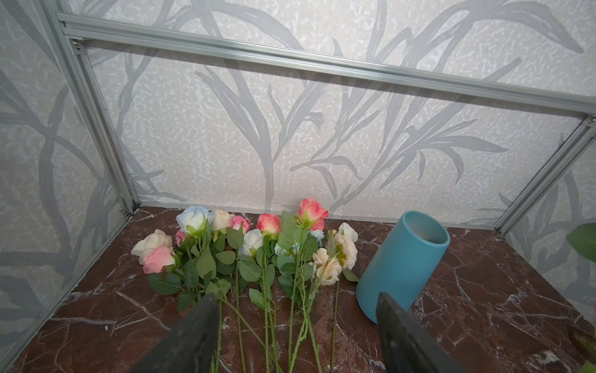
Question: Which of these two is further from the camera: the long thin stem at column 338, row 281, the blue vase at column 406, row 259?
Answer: The long thin stem.

